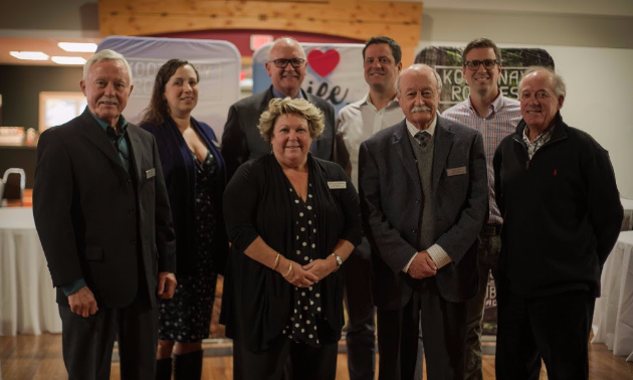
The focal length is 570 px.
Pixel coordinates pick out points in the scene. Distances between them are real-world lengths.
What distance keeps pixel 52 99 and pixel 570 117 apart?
9.24 m

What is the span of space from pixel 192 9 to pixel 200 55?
2.57 metres

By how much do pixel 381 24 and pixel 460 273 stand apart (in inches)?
180

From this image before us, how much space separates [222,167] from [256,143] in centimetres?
22

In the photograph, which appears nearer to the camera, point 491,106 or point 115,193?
point 115,193

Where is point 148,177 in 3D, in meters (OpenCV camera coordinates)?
(-0.68, -0.05, 2.33)

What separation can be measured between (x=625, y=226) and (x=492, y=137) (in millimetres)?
2377

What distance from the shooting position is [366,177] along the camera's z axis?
260 centimetres

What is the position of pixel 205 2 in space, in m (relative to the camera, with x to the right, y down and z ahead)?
(-1.22, -2.07, 6.33)

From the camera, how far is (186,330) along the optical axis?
9.46ft

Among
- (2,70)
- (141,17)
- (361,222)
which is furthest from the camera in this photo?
(2,70)

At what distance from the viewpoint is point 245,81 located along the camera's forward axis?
411 inches

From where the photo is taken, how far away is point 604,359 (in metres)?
4.14

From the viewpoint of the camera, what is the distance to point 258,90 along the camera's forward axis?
13.0 ft

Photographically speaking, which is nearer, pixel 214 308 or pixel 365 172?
pixel 365 172

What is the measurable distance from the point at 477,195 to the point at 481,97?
0.71 metres

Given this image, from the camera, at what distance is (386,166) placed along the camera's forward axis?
101 inches

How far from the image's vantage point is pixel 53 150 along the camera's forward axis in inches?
82.3

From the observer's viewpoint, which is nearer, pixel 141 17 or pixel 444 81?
pixel 444 81

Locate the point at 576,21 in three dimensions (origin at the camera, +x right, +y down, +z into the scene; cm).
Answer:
(307, -199, 679)

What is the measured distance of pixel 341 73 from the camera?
4.13 metres

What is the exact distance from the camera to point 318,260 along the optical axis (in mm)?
2344

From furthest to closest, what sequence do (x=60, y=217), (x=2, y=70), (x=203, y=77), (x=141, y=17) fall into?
(x=2, y=70), (x=141, y=17), (x=203, y=77), (x=60, y=217)
